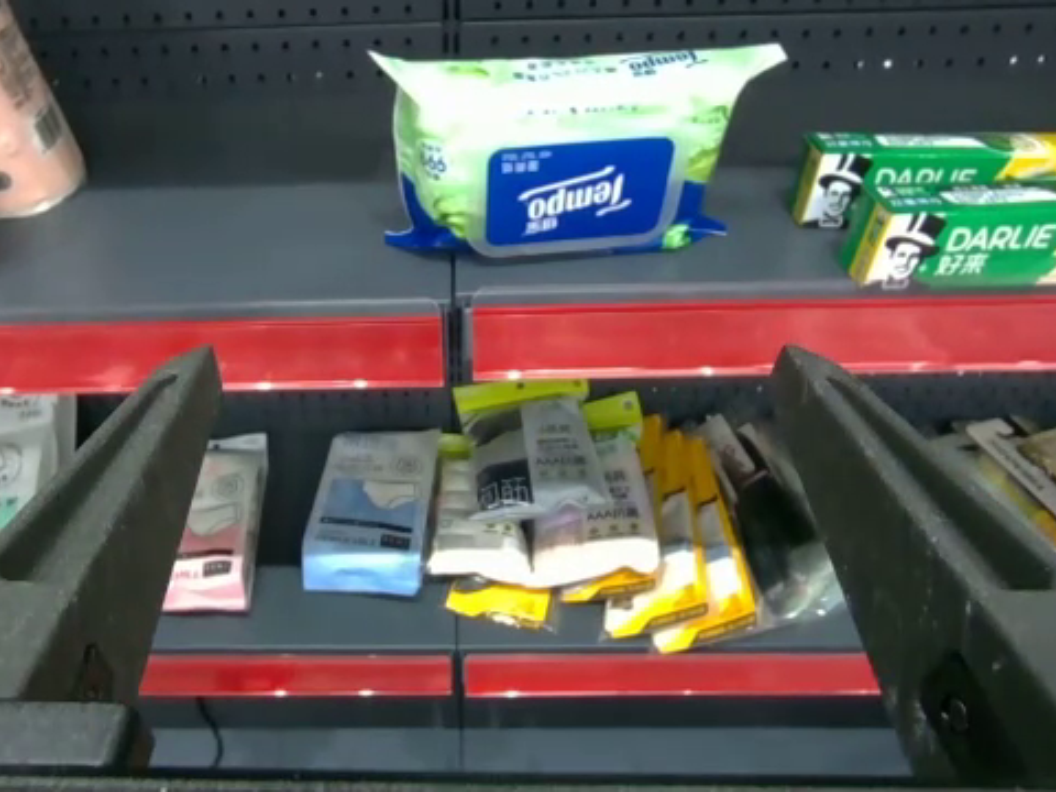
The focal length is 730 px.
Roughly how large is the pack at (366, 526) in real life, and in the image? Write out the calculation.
Physical span ≈ 17.5 cm
Endpoints: (358, 590), (379, 433)
Apparent span = √((379 − 358)² + (590 − 433)²) = 158 px
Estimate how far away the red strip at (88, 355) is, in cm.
42.0
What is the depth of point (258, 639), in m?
0.703
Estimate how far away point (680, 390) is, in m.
0.835
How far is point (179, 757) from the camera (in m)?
0.959
